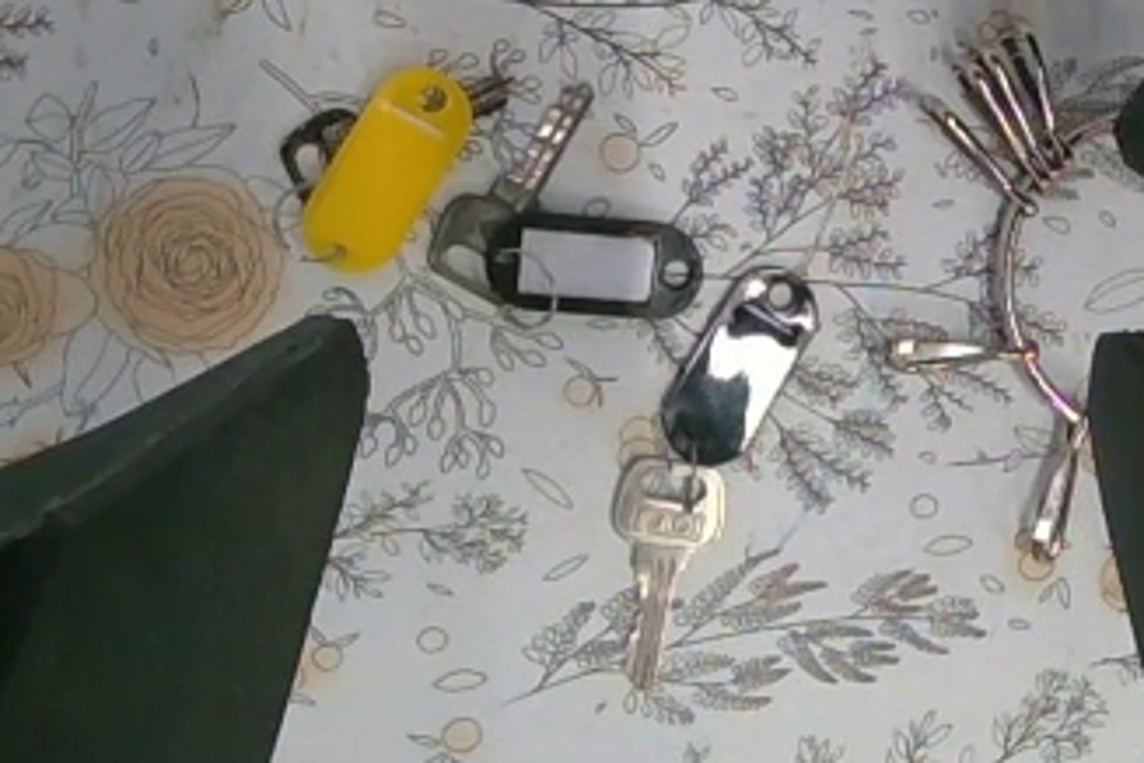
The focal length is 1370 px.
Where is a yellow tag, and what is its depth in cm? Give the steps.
Pixel: (386, 169)
Edges: (331, 261), (448, 74)
Size in the image = √((448 - 331)² + (261 - 74)²) = 221 px
True size ≈ 4.8 cm
Depth = focal length × true size / size in the image = 1370 × 4.8 / 221 = 29.8 cm
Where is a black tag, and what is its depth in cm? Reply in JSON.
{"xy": [578, 257], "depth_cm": 30.4}
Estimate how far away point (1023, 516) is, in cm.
32.8
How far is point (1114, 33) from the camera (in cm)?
33.3
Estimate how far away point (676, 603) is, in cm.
31.3
